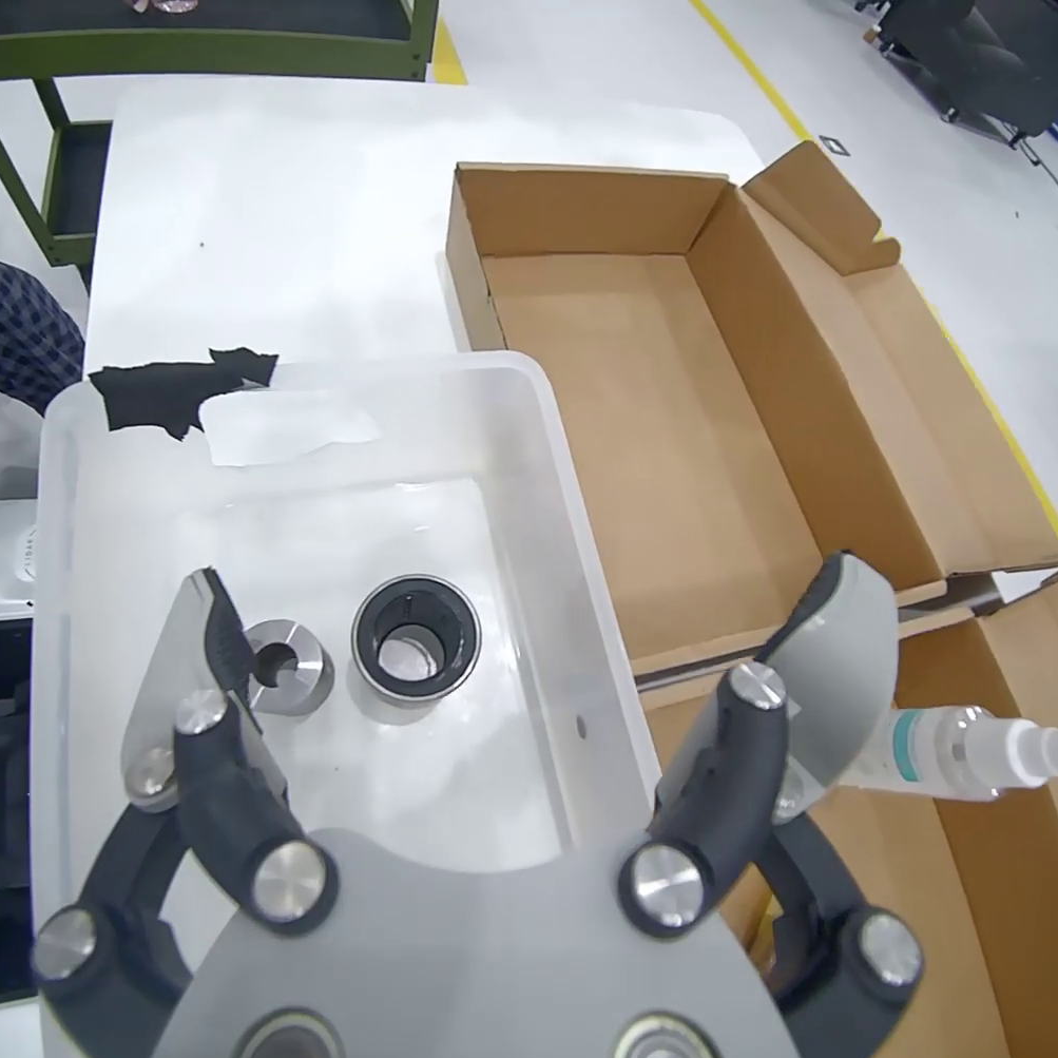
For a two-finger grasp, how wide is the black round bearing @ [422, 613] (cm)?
about 5.0 centimetres

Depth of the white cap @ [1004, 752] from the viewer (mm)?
about 177 millimetres

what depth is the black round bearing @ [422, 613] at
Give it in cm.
about 22.7 centimetres

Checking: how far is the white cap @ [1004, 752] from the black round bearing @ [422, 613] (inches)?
about 9.6 inches

